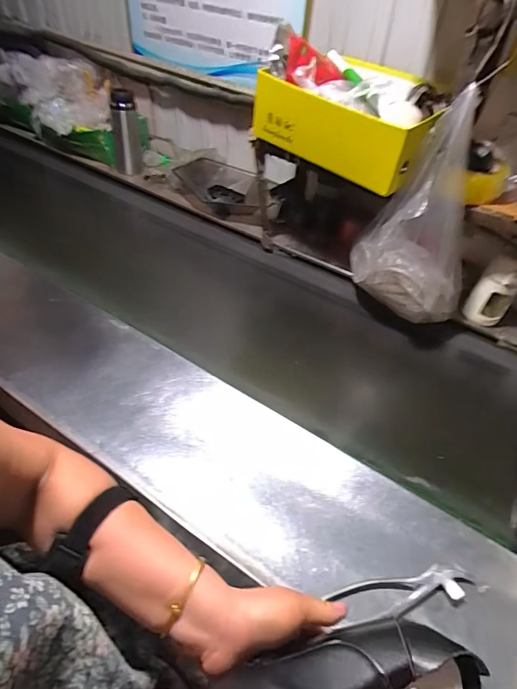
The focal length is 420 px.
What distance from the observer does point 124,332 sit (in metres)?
0.775

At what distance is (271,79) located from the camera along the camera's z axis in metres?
0.772

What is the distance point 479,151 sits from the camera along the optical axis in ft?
2.358

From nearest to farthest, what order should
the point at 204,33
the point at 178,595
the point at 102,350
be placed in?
the point at 178,595
the point at 102,350
the point at 204,33

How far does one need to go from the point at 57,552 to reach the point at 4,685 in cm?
12.5

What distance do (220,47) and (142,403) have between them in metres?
0.976

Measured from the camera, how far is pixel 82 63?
49.95 inches

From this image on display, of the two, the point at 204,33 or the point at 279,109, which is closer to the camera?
the point at 279,109

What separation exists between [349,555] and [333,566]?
0.026 m

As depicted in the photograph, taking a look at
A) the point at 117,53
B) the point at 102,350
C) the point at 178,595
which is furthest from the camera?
the point at 117,53

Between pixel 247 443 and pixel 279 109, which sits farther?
pixel 279 109

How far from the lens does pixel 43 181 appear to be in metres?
1.345

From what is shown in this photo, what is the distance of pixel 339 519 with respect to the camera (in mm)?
568

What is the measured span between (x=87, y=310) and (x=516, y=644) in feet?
2.706

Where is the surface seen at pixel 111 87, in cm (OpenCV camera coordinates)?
(-42.9, -74.9, 121.6)

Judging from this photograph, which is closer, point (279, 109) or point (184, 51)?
point (279, 109)

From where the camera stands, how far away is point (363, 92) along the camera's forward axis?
0.788m

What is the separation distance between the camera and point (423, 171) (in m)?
0.747

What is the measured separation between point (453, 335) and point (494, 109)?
0.481 metres

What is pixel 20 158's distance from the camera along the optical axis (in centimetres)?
140.4

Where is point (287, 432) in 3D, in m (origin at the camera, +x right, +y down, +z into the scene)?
(0.045, 0.138, 0.650)

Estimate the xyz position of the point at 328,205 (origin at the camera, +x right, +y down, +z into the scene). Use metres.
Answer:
(0.191, -0.377, 1.128)

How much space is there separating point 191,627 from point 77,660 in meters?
0.083
